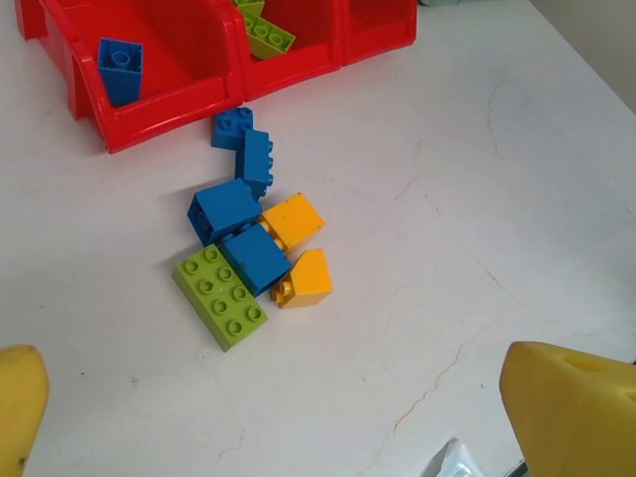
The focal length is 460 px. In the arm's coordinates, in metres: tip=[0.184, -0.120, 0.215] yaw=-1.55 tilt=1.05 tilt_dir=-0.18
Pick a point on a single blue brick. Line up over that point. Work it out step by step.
Single blue brick: pixel (120, 69)
Spot straight below the gripper: (157, 445)
Gap right in the image ≈ -0.061 m
Gap up in the image ≈ 0.243 m
Image right, in the arm's axes = (cos(yaw), sin(yaw)) = (cos(-1.55), sin(-1.55)) = (0.021, -1.000)
Image up, in the arm's axes = (-sin(yaw), cos(yaw)) = (1.000, 0.021)
Move = gap right × image right + gap up × image up = -0.061 × (0.021, -1.000) + 0.243 × (1.000, 0.021) = (0.242, 0.066) m
Target = tip + move = (0.184, -0.120) + (0.242, 0.066) = (0.426, -0.054) m
Distance to move = √(0.242² + 0.066²) = 0.251 m
Lined up already (within 0.02 m)? 0.251 ≥ 0.02, so no
